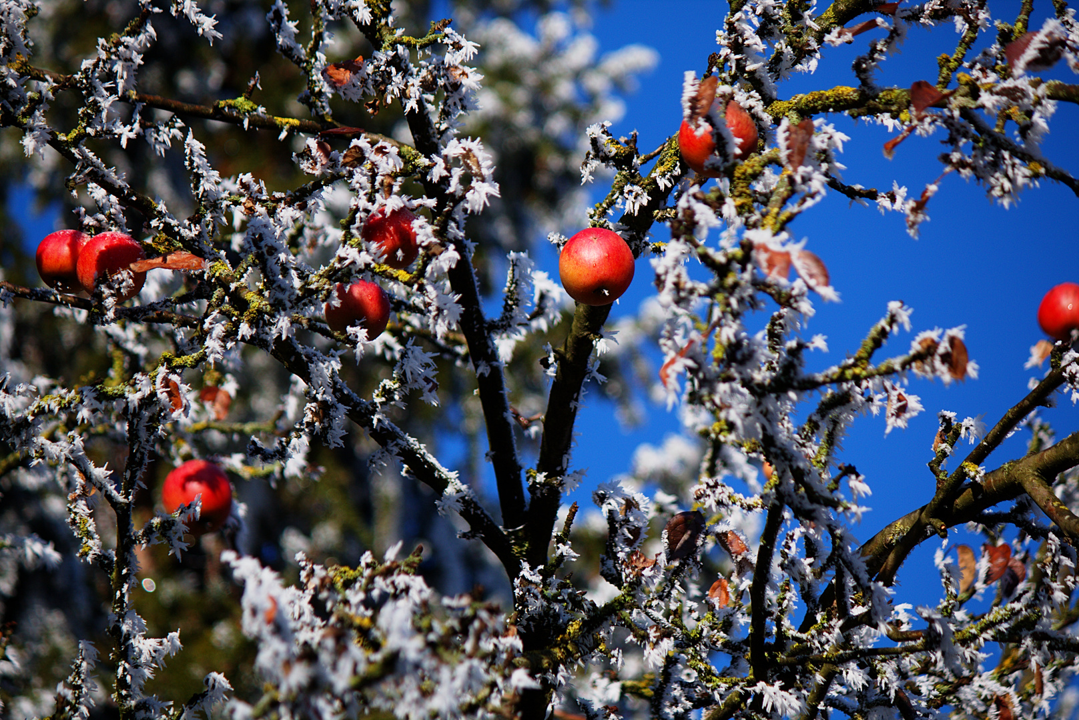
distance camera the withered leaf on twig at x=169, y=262 It's about 0.63 m away.
